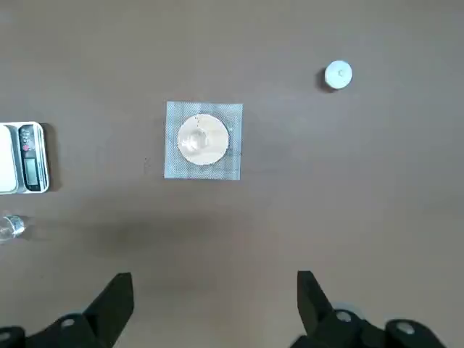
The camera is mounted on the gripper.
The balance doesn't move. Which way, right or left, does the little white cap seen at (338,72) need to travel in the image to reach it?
left

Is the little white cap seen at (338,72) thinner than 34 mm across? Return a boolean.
false

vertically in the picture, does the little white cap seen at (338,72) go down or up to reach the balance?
down

